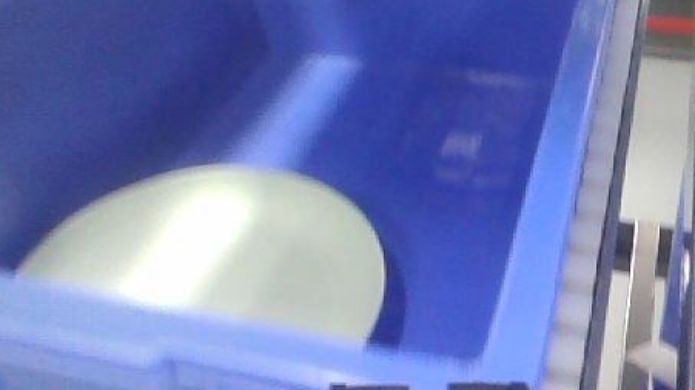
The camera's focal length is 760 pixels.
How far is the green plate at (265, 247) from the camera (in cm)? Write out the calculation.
Actual size ≈ 20.5 cm
Edges: (76, 213), (385, 269)
Apparent size = √((385 - 76)² + (269 - 213)²) = 314 px
Depth = focal length × actual size / apparent size = 760 × 20.5 / 314 = 49.6 cm
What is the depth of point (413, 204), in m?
0.559
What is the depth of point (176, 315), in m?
0.255
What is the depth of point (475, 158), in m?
0.594
